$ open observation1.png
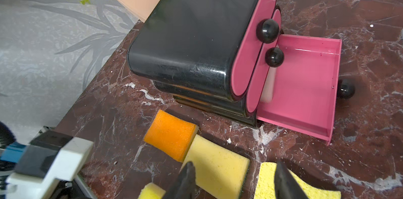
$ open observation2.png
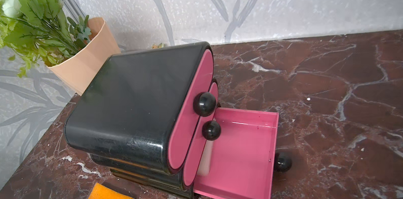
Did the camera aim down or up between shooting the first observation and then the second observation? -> up
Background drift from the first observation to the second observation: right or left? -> left
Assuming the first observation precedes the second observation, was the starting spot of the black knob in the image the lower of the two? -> no
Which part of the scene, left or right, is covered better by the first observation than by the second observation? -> left
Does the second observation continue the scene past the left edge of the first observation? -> no
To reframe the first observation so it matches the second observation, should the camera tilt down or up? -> up
